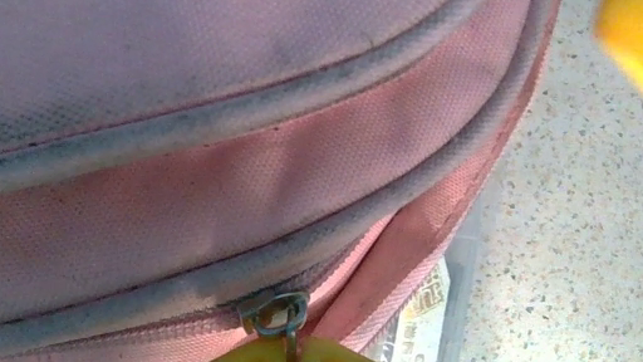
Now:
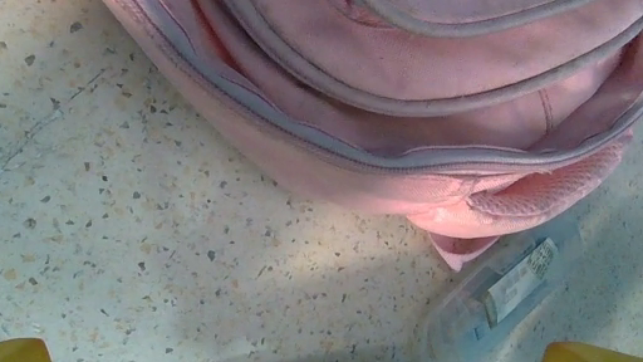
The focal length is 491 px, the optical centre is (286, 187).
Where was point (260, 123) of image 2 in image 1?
out of view
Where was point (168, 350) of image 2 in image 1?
out of view
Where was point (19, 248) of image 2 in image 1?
out of view
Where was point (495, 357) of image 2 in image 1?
out of view
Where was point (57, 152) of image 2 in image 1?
out of view
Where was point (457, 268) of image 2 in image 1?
out of view
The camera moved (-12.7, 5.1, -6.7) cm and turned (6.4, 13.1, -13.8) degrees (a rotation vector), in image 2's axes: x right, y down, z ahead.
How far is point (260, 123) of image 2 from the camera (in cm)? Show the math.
Same point in image 1: out of view, so can't triangulate
Depth ≈ 14.3 cm
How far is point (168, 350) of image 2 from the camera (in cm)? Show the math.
Same point in image 1: out of view, so can't triangulate
Depth ≈ 18.9 cm
